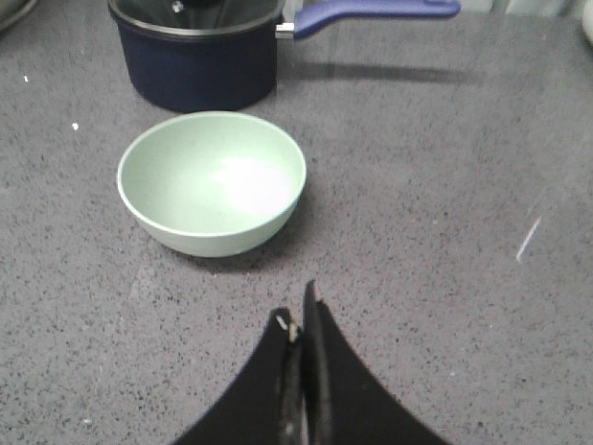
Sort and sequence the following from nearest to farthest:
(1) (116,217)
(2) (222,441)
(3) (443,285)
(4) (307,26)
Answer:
1. (2) (222,441)
2. (3) (443,285)
3. (1) (116,217)
4. (4) (307,26)

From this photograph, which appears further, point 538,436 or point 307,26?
point 307,26

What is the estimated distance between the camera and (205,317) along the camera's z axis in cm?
32.1

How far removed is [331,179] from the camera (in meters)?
0.418

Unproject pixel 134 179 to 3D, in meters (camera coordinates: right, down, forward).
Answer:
(-0.118, -0.031, 0.344)

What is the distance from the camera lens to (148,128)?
1.484 feet

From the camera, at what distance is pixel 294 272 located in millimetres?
349

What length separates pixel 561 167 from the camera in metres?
0.444

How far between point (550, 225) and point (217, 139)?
11.19 inches

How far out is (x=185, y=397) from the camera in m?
0.285

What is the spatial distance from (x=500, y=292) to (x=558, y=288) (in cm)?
4.5

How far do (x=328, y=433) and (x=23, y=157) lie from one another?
433 mm

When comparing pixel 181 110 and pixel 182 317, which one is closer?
pixel 182 317

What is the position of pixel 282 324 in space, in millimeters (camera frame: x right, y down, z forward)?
(-3, 22, 102)

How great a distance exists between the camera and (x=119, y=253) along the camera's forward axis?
353 millimetres

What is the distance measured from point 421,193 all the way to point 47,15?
50.9 cm

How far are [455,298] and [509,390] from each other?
68 mm

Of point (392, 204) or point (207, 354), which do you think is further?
point (392, 204)

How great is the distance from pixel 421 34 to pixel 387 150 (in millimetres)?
246

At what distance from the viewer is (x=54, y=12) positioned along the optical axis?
0.591 m

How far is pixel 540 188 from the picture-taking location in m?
0.423

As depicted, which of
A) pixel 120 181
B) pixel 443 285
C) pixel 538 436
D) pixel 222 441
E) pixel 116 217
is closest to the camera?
pixel 222 441

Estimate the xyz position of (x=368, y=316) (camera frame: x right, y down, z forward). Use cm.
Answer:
(5.0, 6.4, 32.8)
